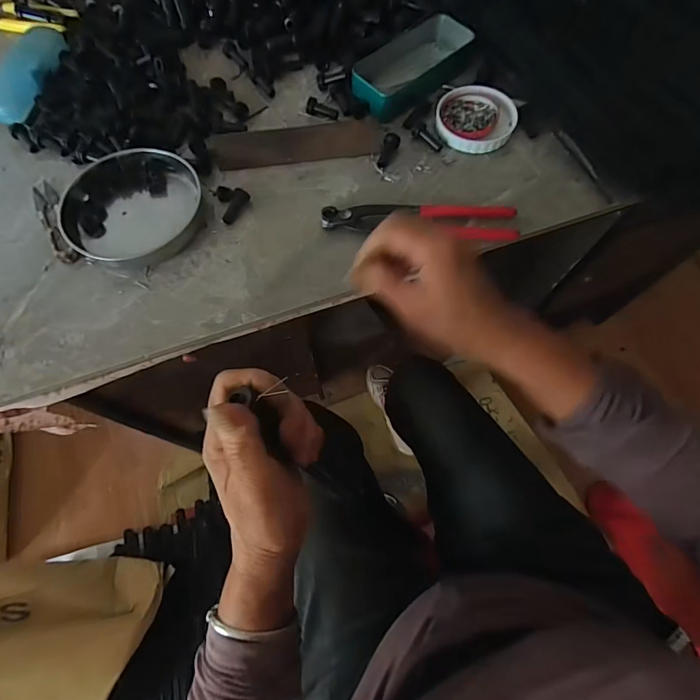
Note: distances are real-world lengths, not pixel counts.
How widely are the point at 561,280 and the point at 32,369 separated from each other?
854 millimetres

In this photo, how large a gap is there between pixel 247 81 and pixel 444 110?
0.254 meters

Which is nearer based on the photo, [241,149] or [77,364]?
[77,364]

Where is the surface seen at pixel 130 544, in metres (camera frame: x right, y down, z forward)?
(-0.541, 0.481, 1.015)

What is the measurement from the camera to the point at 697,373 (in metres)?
1.141

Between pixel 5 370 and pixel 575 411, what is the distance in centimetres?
48.9

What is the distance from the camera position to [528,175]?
18.16 inches

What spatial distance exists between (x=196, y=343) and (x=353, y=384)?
2.556ft

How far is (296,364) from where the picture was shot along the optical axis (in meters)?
0.727

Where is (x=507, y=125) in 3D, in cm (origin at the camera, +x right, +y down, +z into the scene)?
(18.3, -26.0, 47.7)

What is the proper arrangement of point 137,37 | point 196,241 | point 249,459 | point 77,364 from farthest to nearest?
point 137,37, point 196,241, point 77,364, point 249,459

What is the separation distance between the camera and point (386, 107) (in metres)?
0.504

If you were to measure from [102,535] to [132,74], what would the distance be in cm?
106.0

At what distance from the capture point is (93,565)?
2.915 ft

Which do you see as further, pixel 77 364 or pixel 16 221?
pixel 16 221

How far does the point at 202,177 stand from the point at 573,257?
26.12 inches

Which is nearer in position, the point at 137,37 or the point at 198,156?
the point at 198,156

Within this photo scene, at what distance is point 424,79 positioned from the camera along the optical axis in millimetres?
500

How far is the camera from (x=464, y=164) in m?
0.463

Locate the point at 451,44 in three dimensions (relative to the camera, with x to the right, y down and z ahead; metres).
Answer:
(0.129, -0.391, 0.522)

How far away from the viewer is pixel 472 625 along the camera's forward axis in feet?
1.150

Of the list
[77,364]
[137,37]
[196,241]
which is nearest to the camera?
[77,364]

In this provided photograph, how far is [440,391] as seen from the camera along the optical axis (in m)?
0.542
